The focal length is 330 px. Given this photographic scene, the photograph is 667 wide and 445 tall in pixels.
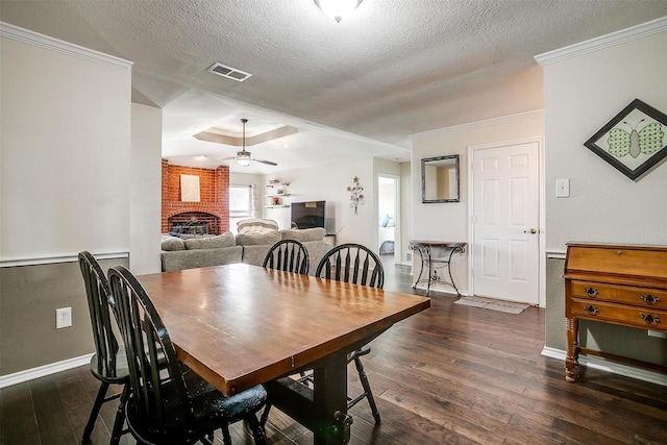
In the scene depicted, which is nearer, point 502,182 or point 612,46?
point 612,46

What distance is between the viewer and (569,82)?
2.39 meters

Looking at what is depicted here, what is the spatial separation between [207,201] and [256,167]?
1549mm

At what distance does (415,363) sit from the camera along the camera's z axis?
2.41 meters

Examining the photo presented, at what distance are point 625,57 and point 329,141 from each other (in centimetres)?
460

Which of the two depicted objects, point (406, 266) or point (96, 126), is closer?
point (96, 126)

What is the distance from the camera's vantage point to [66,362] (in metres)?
2.32

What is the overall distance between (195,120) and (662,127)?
502 centimetres

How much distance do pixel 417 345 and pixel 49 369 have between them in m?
2.68

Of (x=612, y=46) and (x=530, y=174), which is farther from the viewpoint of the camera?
(x=530, y=174)

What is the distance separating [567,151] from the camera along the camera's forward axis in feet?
7.90

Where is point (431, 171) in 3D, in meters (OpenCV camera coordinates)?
(1.45, -0.75, 4.84)

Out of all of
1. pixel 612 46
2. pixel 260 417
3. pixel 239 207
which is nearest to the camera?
pixel 260 417

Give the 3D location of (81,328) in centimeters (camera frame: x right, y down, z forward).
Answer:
(-184, 78, 240)

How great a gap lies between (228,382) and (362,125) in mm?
3987

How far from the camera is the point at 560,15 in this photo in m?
1.96

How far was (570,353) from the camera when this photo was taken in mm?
2143

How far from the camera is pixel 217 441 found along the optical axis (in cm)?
163

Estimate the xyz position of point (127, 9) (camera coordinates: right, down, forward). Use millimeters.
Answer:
(-1194, -1233, 1911)

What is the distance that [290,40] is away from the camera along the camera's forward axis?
7.30ft

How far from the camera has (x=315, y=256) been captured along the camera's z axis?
17.9ft

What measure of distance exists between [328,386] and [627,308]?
1891 millimetres

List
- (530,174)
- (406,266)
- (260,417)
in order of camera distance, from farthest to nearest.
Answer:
(406,266) → (530,174) → (260,417)
